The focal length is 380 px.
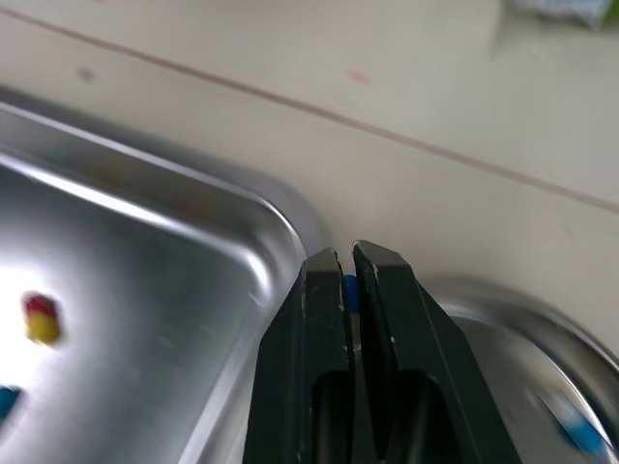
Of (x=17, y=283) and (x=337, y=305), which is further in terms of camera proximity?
(x=17, y=283)

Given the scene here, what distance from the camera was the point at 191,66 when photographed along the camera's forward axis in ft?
0.71

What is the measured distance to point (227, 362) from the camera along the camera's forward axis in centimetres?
14.3

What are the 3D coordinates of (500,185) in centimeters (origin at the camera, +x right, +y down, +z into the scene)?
(8.7, -2.2, 17.3)

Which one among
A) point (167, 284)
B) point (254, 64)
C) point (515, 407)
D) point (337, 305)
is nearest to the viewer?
point (337, 305)

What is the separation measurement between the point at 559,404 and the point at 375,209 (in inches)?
3.87

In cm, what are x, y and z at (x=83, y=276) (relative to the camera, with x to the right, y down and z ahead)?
(-9.7, 1.9, 16.0)

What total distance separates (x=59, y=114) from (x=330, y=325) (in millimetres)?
180

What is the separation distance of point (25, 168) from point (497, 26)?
273mm

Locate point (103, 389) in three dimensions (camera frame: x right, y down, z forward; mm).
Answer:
(-78, 58, 140)

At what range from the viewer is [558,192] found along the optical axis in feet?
0.56

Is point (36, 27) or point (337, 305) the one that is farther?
point (36, 27)

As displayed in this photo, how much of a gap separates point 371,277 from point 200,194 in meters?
0.10

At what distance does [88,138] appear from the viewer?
0.17 metres

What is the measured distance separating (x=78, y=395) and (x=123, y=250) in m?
0.06

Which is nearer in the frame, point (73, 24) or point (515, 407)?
point (515, 407)

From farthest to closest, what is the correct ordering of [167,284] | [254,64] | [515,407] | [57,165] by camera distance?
[254,64], [57,165], [167,284], [515,407]

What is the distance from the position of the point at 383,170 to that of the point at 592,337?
104 millimetres

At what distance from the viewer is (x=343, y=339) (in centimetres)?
6.2

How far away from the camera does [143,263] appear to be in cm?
16.2

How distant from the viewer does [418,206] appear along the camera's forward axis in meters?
0.17

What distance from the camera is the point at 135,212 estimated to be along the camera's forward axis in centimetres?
17.2

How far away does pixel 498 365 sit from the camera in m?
0.14
